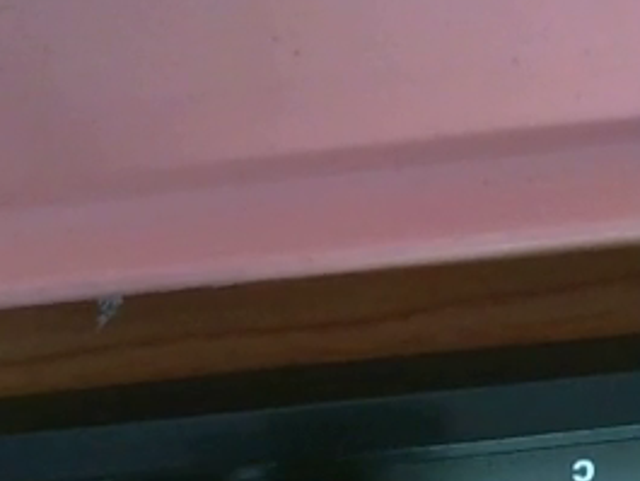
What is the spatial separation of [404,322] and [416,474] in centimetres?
2.2

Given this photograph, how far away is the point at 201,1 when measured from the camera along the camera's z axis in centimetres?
11.0

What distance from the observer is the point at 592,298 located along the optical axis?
0.121m

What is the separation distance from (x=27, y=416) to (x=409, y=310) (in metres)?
0.048

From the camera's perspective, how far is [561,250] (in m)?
0.120

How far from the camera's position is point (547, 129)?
0.115 meters

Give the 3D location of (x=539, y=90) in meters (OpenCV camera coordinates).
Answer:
(0.026, -0.017, 0.114)

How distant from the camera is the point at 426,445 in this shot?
10.6cm

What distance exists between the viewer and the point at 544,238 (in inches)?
4.09

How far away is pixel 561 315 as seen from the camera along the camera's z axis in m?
0.121

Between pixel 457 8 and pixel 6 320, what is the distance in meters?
0.066

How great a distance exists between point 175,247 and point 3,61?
3.0cm

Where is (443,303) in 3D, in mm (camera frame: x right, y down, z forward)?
(16, 8, 120)

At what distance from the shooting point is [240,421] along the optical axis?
0.105 m

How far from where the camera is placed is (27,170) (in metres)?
0.112

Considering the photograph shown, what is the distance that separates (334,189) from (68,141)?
3.2 cm

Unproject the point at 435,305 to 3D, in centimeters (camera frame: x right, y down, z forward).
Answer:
(1.5, 0.8, 12.0)
